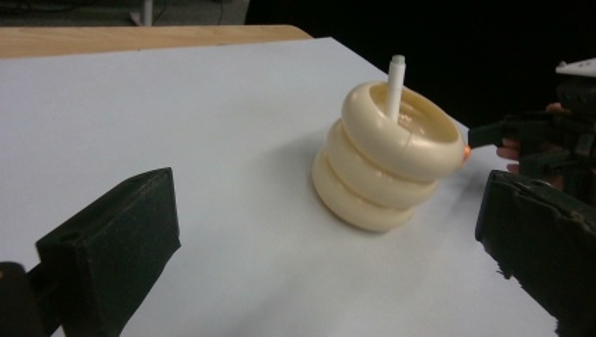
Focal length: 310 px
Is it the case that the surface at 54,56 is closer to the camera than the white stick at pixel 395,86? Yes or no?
no
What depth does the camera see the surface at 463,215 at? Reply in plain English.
The depth is 33.7 centimetres.
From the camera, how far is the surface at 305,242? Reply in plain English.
23.9 centimetres or so.
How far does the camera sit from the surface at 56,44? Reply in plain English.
The surface at 56,44 sits about 34.0 centimetres away.
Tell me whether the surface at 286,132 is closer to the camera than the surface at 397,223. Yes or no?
no
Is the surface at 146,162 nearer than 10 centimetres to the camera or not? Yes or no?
no
